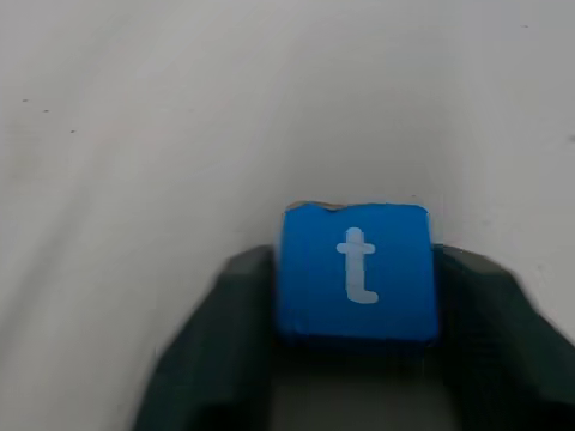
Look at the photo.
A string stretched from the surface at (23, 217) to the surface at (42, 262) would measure 1.5 centimeters.
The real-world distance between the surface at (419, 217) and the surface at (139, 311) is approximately 6.2 centimeters.
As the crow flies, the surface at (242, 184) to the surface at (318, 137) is 2.5 centimeters.
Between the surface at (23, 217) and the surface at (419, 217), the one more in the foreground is the surface at (419, 217).
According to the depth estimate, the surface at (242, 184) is 11.9 centimeters from the camera.
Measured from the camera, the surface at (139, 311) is 10.2 centimeters away.
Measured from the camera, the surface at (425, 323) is 8.2 centimeters away.
